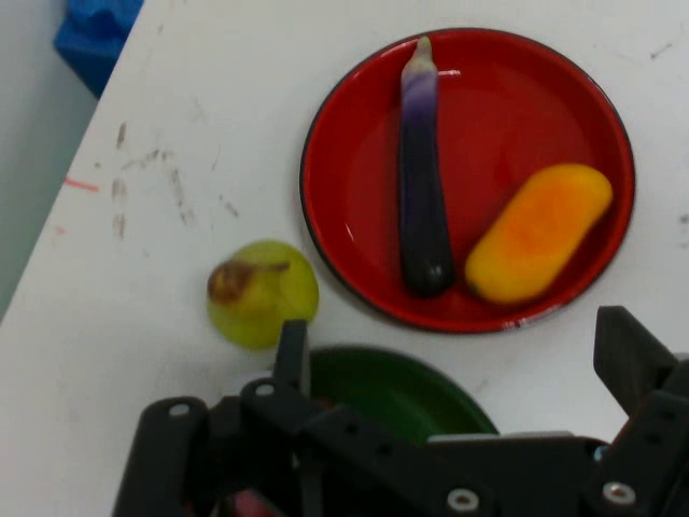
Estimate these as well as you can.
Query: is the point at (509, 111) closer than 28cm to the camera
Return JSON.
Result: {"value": false}
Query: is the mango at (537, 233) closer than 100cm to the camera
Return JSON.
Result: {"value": true}
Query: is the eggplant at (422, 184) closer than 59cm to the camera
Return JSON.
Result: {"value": true}
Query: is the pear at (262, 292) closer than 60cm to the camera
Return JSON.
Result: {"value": true}
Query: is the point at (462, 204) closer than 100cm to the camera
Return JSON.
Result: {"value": true}
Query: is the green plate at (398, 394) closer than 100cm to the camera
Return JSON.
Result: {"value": true}
